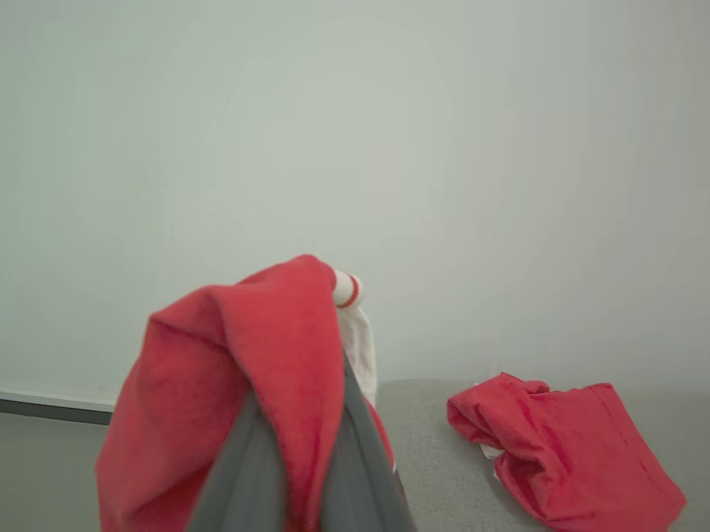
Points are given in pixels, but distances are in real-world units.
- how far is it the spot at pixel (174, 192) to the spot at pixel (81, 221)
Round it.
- 8 inches.
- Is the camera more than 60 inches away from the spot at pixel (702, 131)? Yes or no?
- No.
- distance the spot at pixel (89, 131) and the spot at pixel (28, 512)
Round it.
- 29 inches.
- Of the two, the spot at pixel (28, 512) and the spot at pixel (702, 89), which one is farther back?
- The spot at pixel (702, 89).
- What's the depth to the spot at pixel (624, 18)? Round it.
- 25 inches.
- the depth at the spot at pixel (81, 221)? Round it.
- 26 inches.
